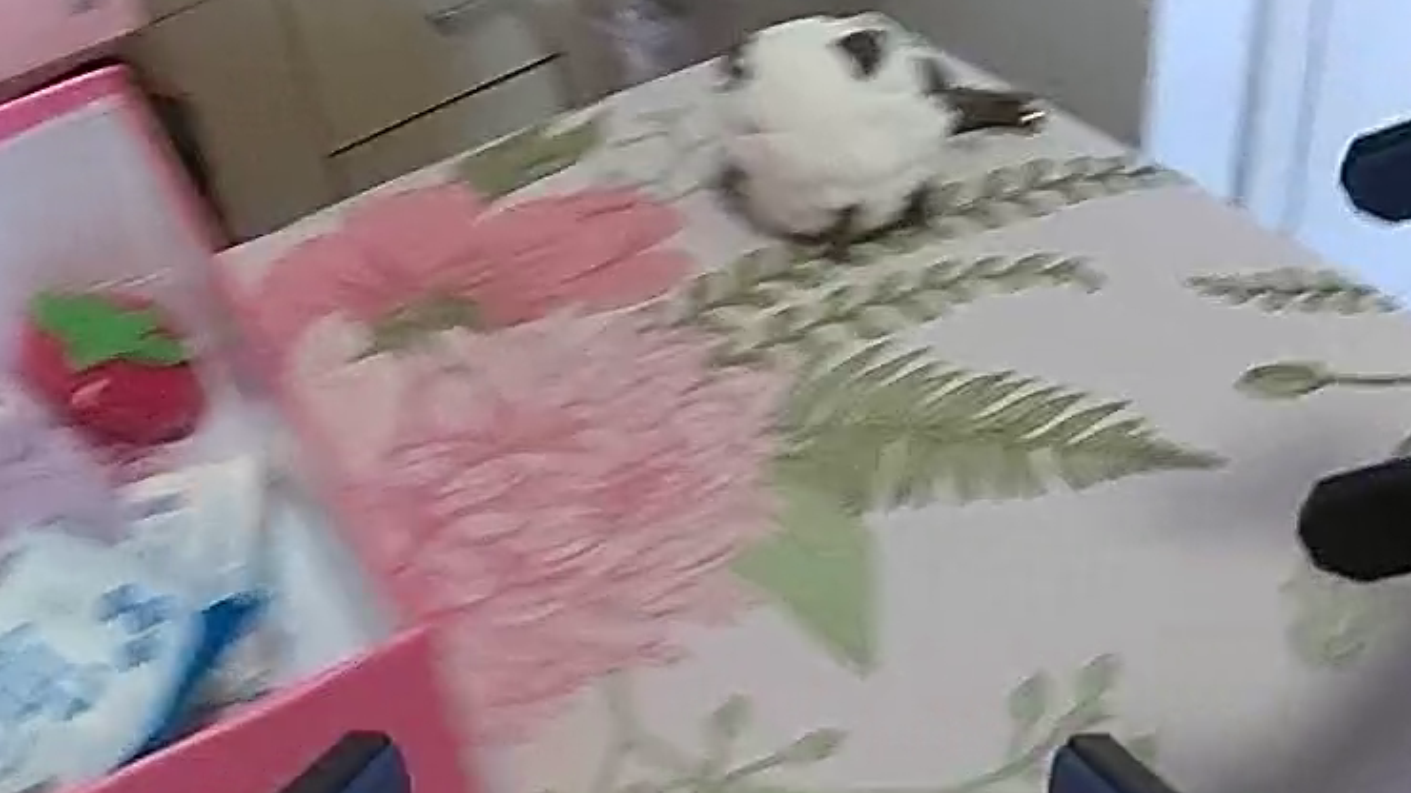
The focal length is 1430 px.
Q: Starting your eye at the white plush near [851, 134] in the image and moving it to the wipes pack near [35, 675], does your gaze move right or left?
A: Left
Q: Would the horizontal pixel coordinate of the centre be larger than that of the wipes pack near [35, 675]?
A: Yes
Q: Would the red strawberry toy near [109, 376] have to move leftward in the picture to reach its centre?
A: No
